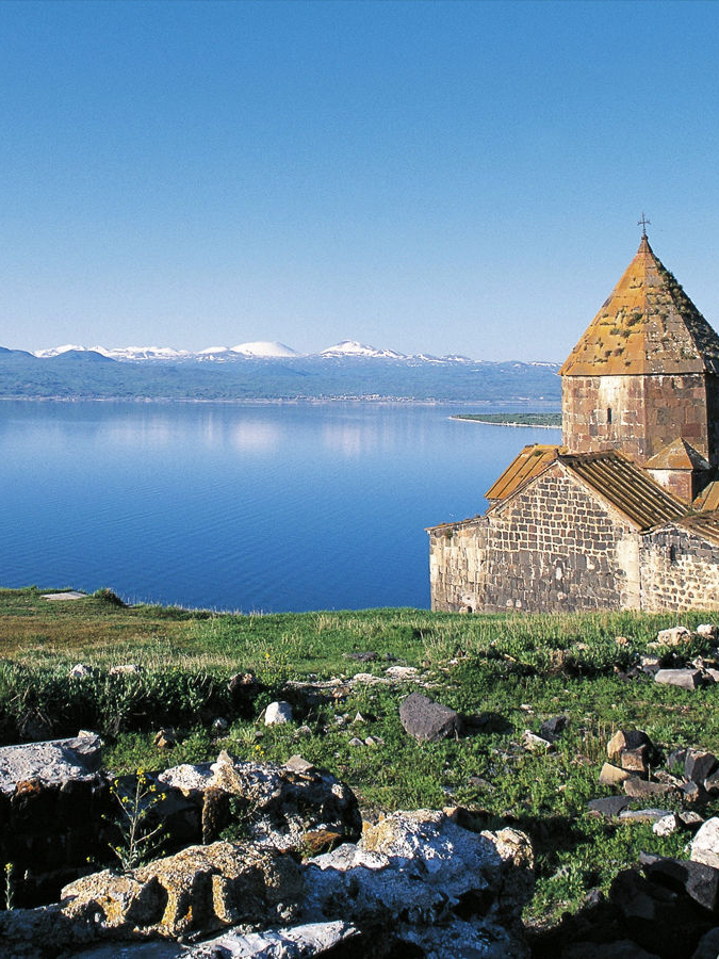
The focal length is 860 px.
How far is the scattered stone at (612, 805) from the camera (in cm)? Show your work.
Opposite edges: (587, 807), (633, 799)
Actual size ≈ 29.3 cm
Size in pixels = √((633 − 587)² + (807 − 799)²) = 47 px
Depth = focal length × actual size / size in pixels = 860 × 29.3 / 47 = 536.1 cm
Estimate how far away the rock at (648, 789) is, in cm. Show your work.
Opposite edges: (622, 783), (672, 792)
Actual size ≈ 33.0 cm
Size in pixels = √((672 − 622)² + (792 − 783)²) = 51 px
Depth = focal length × actual size / size in pixels = 860 × 33.0 / 51 = 556.5 cm
